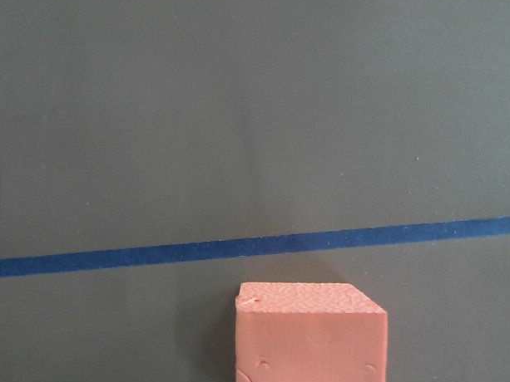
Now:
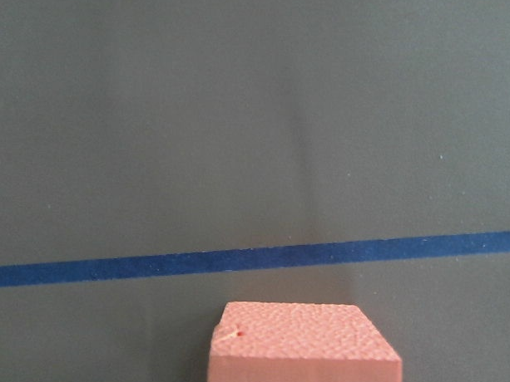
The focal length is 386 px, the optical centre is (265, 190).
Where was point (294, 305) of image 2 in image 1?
[298, 283]
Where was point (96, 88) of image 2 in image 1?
[128, 103]
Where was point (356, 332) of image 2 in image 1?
[351, 298]
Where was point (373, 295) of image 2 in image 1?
[364, 274]
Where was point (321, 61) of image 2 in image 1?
[317, 80]
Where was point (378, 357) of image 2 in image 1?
[368, 311]
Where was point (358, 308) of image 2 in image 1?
[351, 285]
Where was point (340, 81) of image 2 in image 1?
[333, 96]
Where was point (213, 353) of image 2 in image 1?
[239, 310]
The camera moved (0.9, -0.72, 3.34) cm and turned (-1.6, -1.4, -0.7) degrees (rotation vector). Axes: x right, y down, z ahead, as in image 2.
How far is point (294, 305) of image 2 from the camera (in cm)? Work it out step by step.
Match in image 1: (298, 283)
Lens distortion: small
Corrected for the turn = (298, 283) rotated by (1.6, 1.4, 0.7) degrees = (306, 272)
Shift in y = 272 - 305 = -33 px
Pixels from centre = 272 - 190 = 82 px
Depth = (focal length × move down - pixels from centre × move ahead) / shift = (386 × (-0.72) - 82 × 3.34) / (-33) = (-277.92 - 273.88) / (-33) = -551.8 / (-33) = 16.7 cm
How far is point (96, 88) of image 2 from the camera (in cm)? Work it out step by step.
Match in image 1: (128, 103)
Lens distortion: small
Corrected for the turn = (128, 103) rotated by (1.6, 1.4, 0.7) degrees = (139, 91)
Shift in x = 139 - 96 = 43 px
Pixels from centre = 139 - 265 = -126 px
Depth = (focal length × move right - pixels from centre × move ahead) / shift = (386 × 0.9 - (-126) × 3.34) / 43 = (347.4 - (-420.84)) / 43 = 768.24 / 43 = 17.9 cm
